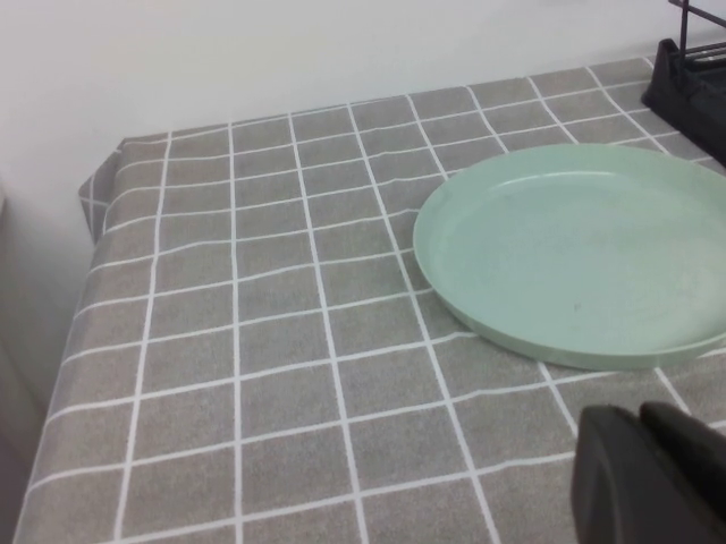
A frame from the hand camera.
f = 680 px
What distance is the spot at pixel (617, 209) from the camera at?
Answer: About 41.5 centimeters.
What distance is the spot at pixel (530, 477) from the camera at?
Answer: About 27.8 centimeters.
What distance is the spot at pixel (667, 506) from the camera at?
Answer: About 7.8 centimeters.
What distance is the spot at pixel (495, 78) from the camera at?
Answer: About 56.6 centimeters.
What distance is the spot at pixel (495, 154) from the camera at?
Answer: About 47.9 centimeters.
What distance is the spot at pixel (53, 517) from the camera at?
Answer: About 28.2 centimeters.
